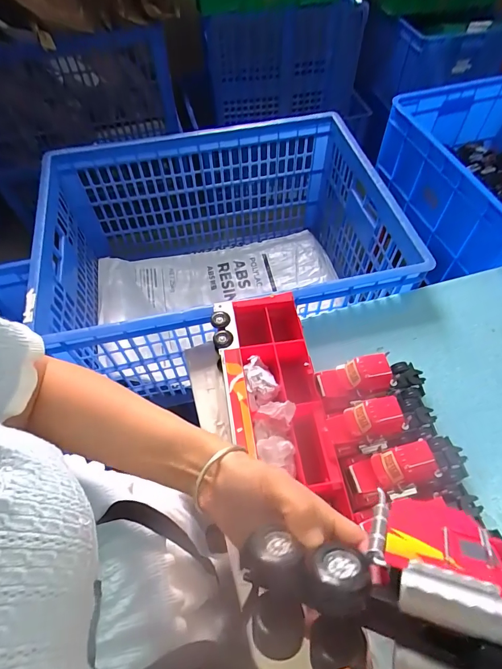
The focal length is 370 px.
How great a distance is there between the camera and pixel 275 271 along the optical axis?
4.327ft

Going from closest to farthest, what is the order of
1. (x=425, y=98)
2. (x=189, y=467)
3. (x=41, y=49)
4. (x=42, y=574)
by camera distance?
(x=42, y=574)
(x=189, y=467)
(x=425, y=98)
(x=41, y=49)

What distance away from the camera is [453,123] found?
1.226 m

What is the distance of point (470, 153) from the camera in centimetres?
126.3

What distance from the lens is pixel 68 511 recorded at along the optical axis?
212mm

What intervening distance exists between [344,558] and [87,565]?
149mm

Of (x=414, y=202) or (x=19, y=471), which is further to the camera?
(x=414, y=202)

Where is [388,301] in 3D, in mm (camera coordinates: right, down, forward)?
(305, -73, 827)

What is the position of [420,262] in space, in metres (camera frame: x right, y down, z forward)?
(0.359, -0.152, 0.788)

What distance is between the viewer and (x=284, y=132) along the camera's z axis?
3.628ft

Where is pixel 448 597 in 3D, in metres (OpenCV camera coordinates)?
(0.100, 0.133, 0.188)

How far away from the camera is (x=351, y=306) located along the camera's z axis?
0.828 meters

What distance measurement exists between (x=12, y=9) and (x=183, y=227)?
855 mm

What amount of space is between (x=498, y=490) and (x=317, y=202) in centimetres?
101.1

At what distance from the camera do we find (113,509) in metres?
0.354

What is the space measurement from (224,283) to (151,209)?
0.340 meters

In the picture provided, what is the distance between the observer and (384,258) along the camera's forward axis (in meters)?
0.956

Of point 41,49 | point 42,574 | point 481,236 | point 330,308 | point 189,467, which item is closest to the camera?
point 42,574

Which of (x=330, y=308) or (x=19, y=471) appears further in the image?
(x=330, y=308)

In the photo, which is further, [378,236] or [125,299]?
[125,299]

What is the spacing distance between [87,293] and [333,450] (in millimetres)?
843

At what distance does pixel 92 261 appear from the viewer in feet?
3.872

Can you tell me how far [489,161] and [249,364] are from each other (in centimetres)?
117.7
